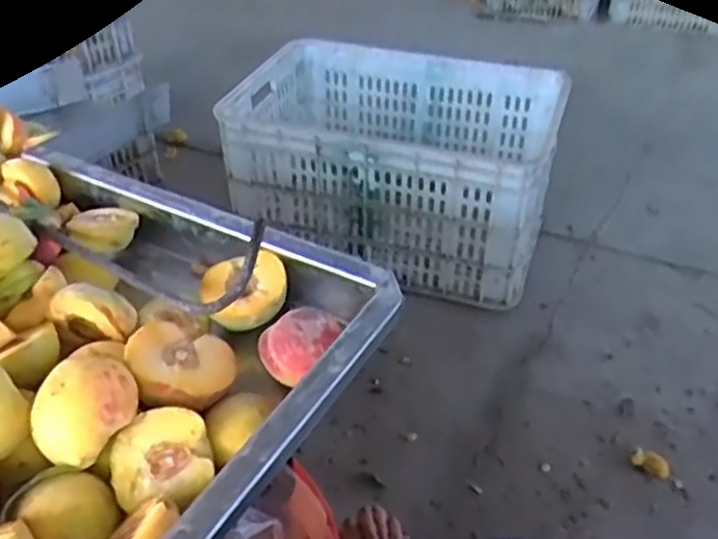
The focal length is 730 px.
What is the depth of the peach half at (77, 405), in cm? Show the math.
Endpoints: (84, 355), (84, 468)
True span ≈ 7.0 cm
Apparent span = 468 - 355 = 113 px
Depth = focal length * true span / apparent span = 730 * 7.0 / 113 = 45.2 cm
